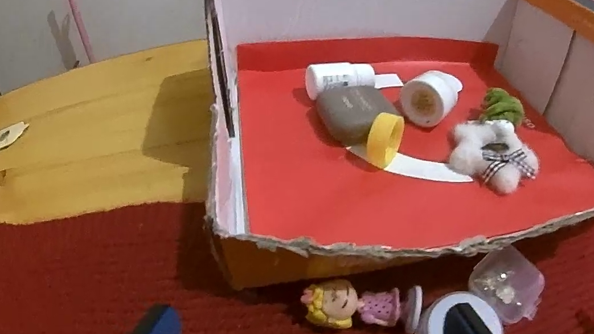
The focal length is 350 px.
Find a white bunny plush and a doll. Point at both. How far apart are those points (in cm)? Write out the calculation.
White bunny plush: pixel (488, 150), depth ≈ 20.2 cm
Doll: pixel (331, 302), depth ≈ 13.6 cm
Gap across the image ≈ 12.9 cm
Depth gap = 20.2 − 13.6 = 6.6 cm
Distance = √(gap across the image² + depth gap²) = √(12.9² + 6.6²) = 14.5 cm
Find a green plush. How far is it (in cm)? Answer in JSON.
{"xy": [498, 106], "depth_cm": 22.4}
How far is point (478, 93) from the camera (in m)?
0.273
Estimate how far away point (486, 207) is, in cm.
18.5
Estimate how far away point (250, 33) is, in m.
0.255
